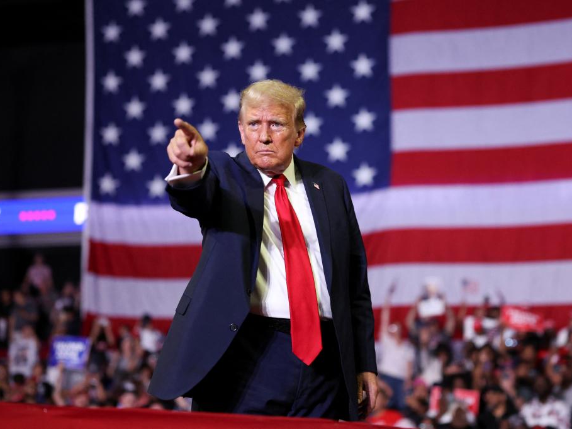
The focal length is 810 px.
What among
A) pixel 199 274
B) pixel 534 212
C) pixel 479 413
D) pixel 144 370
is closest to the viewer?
pixel 199 274

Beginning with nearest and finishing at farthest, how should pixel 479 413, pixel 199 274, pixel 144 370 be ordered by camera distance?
pixel 199 274
pixel 479 413
pixel 144 370

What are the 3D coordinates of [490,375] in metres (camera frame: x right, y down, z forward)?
(1.66, 1.31, 6.51)

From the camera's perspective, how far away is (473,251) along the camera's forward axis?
8.91 metres

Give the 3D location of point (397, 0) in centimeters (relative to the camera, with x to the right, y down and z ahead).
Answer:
(130, -249, 939)

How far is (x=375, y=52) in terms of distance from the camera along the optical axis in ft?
30.9

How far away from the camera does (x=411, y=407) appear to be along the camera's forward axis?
6.28 m

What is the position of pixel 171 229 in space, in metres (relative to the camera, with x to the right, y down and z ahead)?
(-1.39, 0.19, 9.77)

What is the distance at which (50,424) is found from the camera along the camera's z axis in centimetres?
143

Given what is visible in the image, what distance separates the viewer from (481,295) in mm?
8769

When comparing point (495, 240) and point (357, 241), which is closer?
point (357, 241)

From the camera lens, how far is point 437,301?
27.2ft

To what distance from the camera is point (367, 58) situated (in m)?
9.43

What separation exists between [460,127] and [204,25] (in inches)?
133

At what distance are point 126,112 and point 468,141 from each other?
4188 mm

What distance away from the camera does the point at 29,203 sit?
1397cm

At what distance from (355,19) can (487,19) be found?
1.52 meters

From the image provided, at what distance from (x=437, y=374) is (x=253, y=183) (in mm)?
5655

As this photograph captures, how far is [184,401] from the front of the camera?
633cm

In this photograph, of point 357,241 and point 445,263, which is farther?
point 445,263

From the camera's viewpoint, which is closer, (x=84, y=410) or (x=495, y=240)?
(x=84, y=410)

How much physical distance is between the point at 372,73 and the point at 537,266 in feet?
9.44

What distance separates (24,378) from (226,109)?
3.91 metres
